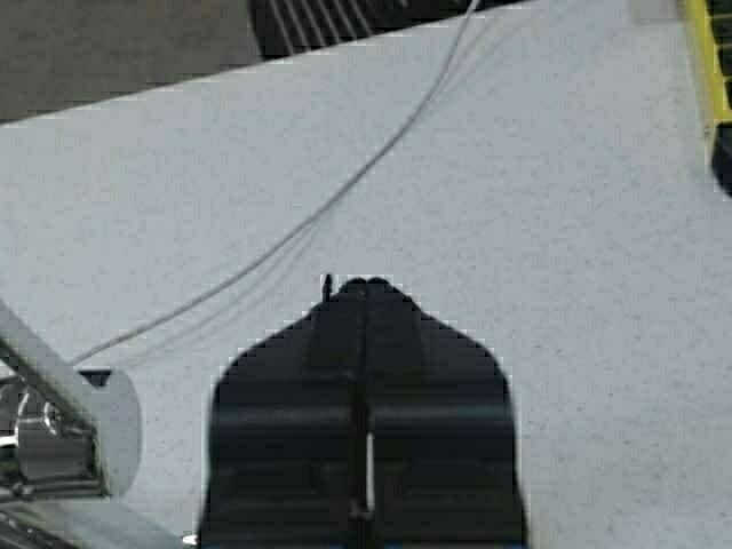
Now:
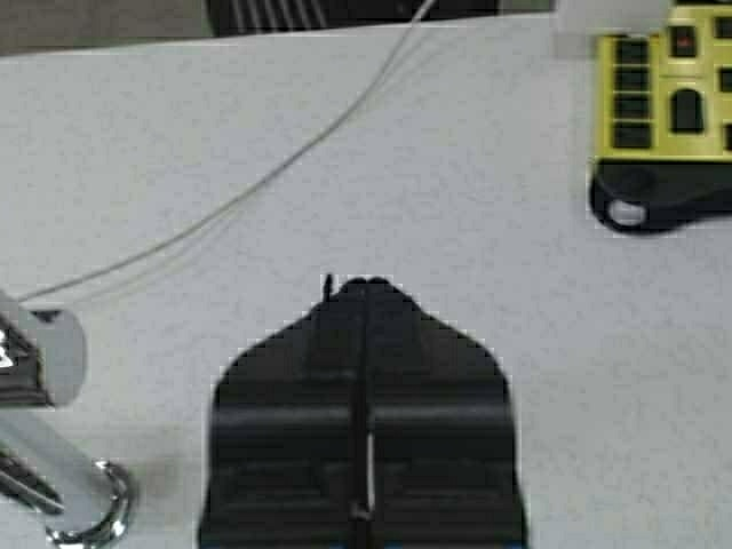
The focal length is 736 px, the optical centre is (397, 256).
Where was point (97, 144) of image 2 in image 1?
[155, 185]
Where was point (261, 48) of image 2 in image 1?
[315, 65]
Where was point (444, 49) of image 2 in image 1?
[512, 36]
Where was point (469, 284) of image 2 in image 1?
[581, 283]
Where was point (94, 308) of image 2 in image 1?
[166, 357]
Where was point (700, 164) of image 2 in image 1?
out of view
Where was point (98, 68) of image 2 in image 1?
[150, 108]
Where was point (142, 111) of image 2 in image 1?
[198, 145]
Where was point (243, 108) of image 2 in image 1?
[303, 127]
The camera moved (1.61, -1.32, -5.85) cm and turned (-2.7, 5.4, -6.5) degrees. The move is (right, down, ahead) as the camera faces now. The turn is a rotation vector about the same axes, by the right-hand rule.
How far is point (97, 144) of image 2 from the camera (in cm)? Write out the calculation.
Same point in image 1: (155, 185)
Lens distortion: small
Corrected for the turn = (155, 185) rotated by (2.7, -5.4, 6.5) degrees = (86, 114)
Disparity in y = 114 - 144 = -30 px
Pixels from centre = 114 - 256 = -142 px
Depth = (focal length · move down - pixels from centre · move ahead) / disparity = (736 · (-1.32) - (-142) · (-5.85)) / (-30) = (-971.52 - 830.7) / (-30) = -1802.22 / (-30) = 60.1 cm
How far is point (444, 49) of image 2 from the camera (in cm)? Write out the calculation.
Same point in image 1: (512, 36)
Lens distortion: small
Corrected for the turn = (512, 36) rotated by (2.7, -5.4, 6.5) degrees = (469, 11)
Disparity in y = 11 - 49 = -38 px
Pixels from centre = 11 - 256 = -245 px
Depth = (focal length · move down - pixels from centre · move ahead) / disparity = (736 · (-1.32) - (-245) · (-5.85)) / (-38) = (-971.52 - 1433.25) / (-38) = -2404.77 / (-38) = 63.3 cm
